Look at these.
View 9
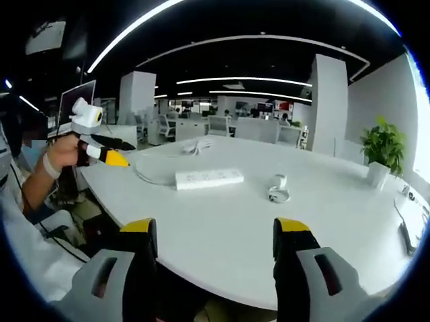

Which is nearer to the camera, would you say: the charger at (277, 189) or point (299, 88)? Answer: The charger at (277, 189).
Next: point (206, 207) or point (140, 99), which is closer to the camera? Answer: Point (206, 207).
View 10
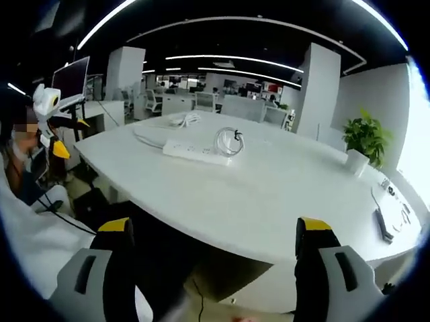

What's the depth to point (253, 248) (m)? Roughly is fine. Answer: 0.18 metres.
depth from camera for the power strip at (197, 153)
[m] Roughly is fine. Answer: 0.40 metres.
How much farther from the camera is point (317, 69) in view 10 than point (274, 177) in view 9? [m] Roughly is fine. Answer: 1.35 metres.
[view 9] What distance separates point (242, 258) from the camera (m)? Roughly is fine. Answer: 0.18 metres.
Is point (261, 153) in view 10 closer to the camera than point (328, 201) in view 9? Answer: No.
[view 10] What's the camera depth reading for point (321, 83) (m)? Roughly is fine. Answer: 1.84 metres.
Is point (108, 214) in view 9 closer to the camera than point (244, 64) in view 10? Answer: Yes.
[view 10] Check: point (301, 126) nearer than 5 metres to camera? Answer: Yes.
